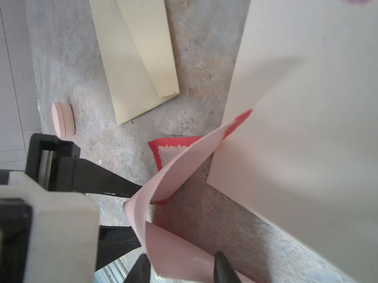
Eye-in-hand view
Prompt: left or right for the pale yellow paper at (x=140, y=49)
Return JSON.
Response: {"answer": "left"}

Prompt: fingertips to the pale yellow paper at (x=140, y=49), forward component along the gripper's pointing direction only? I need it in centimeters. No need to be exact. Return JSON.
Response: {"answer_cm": 12}

